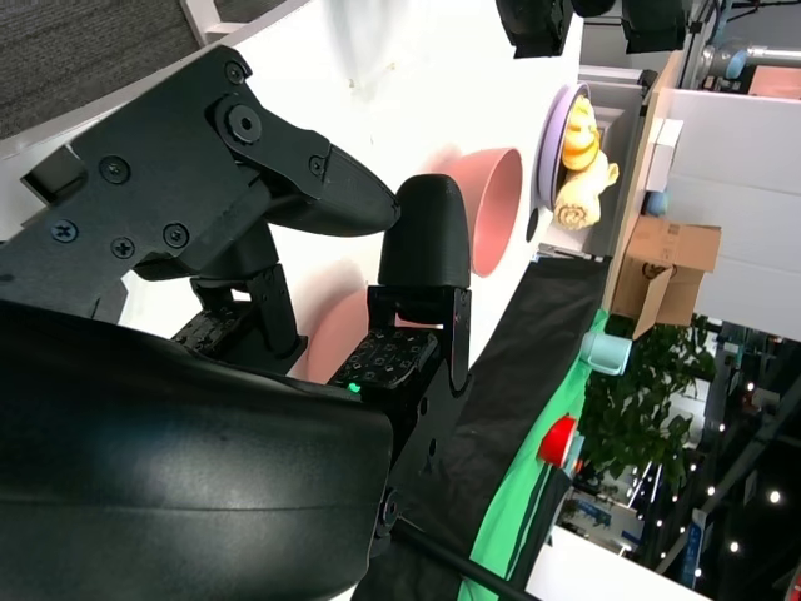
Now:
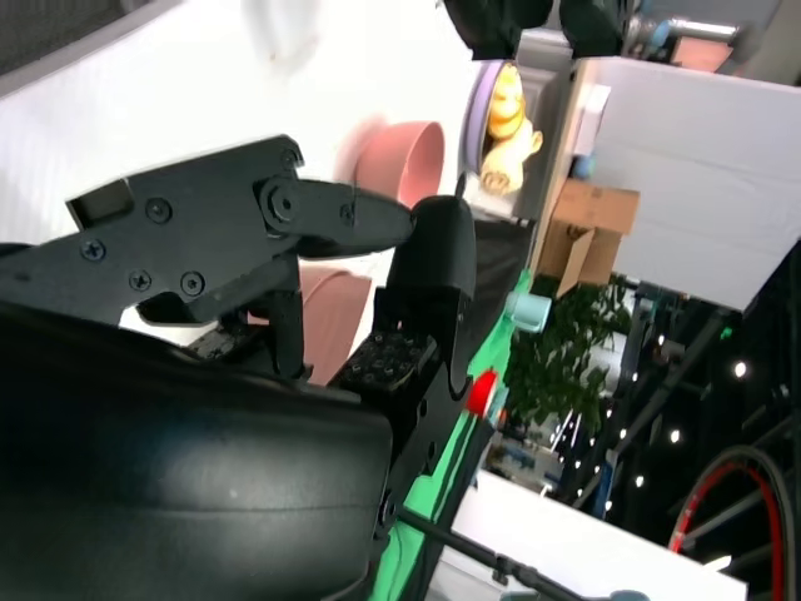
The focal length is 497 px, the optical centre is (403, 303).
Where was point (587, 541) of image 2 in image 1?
out of view
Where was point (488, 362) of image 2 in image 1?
[564, 408]
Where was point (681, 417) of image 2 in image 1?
[780, 475]
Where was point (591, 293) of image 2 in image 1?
[669, 336]
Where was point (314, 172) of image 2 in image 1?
hidden
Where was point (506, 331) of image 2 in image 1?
[582, 374]
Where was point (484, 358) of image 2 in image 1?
[560, 403]
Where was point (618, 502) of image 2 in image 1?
[710, 570]
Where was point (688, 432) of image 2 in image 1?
[789, 492]
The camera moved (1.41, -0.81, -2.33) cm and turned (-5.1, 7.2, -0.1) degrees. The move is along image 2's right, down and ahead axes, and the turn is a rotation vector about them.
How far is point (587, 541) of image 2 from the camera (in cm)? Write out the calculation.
Match in image 1: out of view, so can't triangulate
Depth by eye: about 184.6 cm
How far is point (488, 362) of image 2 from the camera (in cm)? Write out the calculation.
Match in image 1: (564, 408)
Lens distortion: small
Without the rotation = (564, 408) rotated by (5.1, -7.2, 0.1) degrees = (495, 360)
Shift in x = 495 - 488 = 7 px, too small to triangulate
Depth by eye: about 111.6 cm
